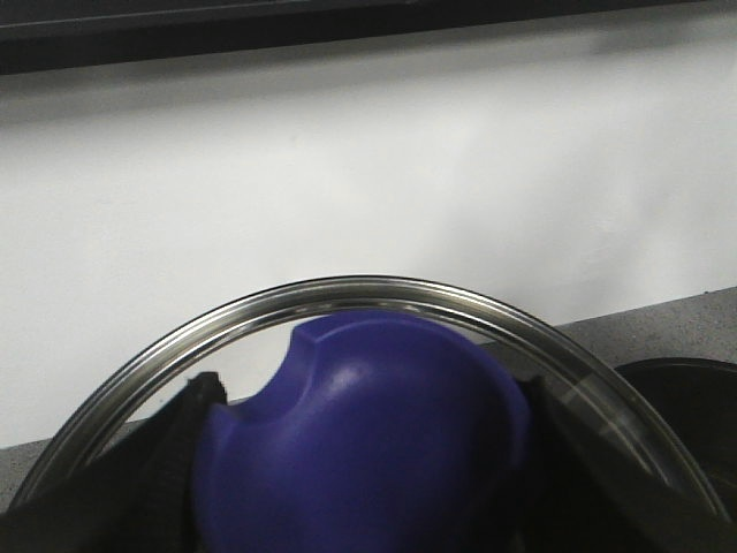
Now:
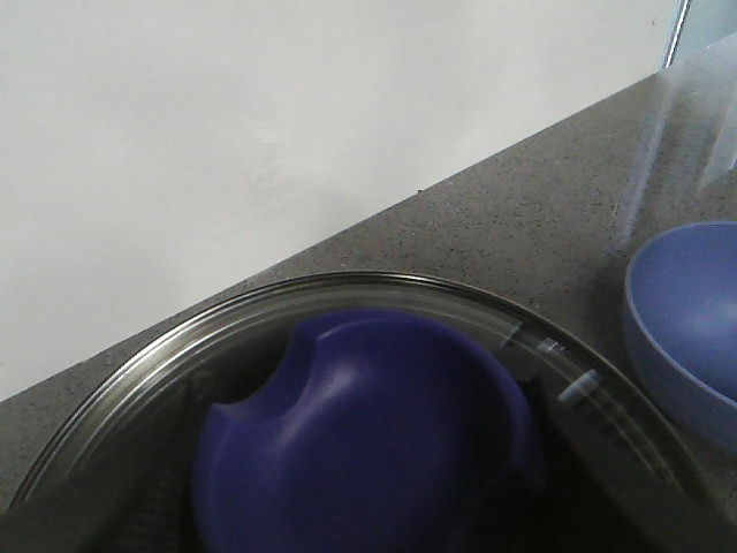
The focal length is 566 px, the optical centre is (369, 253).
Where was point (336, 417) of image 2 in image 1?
moved
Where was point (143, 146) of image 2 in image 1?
[529, 224]
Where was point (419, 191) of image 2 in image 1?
[706, 295]
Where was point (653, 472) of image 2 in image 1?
on the gripper
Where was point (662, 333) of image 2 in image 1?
out of view
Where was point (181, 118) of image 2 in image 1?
[558, 210]
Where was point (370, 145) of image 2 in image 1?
[678, 250]
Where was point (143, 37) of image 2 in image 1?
[558, 158]
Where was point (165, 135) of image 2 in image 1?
[544, 219]
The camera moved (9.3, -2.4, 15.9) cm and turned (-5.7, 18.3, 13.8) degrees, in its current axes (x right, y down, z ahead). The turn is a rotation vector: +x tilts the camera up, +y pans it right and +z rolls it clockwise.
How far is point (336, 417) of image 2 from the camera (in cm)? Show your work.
In image 1: it moved, so can't triangulate
Depth ~ 10.0 cm
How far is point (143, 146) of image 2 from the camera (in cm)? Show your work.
In image 1: (529, 224)
Lens distortion: small
Without the rotation = (529, 224) rotated by (5.7, -18.3, -13.8) degrees = (329, 154)
Disparity in x = 329 - 143 = 186 px
Pixels from centre = 329 - 369 = -40 px
Depth = (focal length * move right - pixels from centre * move ahead) / disparity = (566 * 9.3 - (-40) * 15.9) / 186 = (5263.8 - (-636)) / 186 = 5899.8 / 186 = 31.7 cm
